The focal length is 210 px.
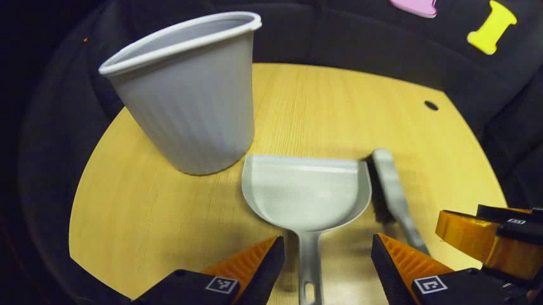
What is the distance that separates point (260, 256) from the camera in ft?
0.394

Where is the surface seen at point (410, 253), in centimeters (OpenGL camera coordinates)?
(8.7, -7.6, -9.4)

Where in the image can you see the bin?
(191, 90)

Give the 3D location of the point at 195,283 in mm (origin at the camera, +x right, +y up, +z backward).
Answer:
(-44, -71, -77)

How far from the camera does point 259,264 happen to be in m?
0.109

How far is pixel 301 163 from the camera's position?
378 millimetres

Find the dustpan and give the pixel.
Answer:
(304, 194)

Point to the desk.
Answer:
[134,217]

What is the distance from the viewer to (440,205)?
311mm

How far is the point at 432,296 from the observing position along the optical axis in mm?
42

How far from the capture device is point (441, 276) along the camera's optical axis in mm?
53

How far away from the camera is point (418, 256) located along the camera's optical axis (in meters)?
0.087

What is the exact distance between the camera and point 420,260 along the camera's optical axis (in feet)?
0.265
